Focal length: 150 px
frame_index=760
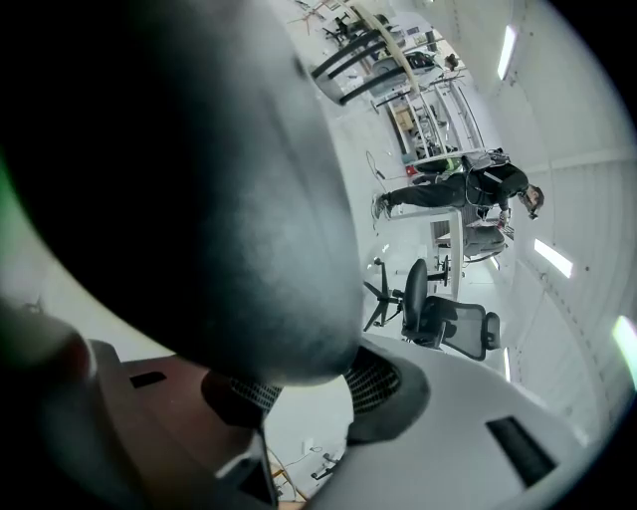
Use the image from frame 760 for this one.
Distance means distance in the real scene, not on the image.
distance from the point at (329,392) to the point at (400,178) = 3.3 m
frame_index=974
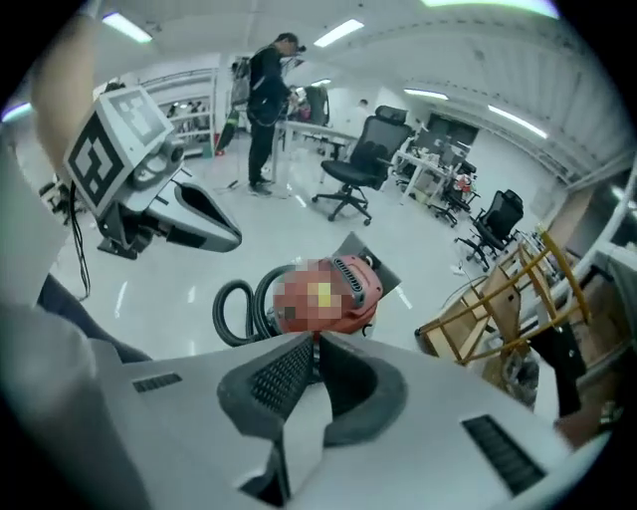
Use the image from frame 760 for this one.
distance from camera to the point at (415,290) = 0.9 m
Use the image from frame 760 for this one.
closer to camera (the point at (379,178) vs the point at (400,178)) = the point at (379,178)
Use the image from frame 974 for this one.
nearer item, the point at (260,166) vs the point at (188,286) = the point at (188,286)
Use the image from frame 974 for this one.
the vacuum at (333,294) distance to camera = 0.4 m
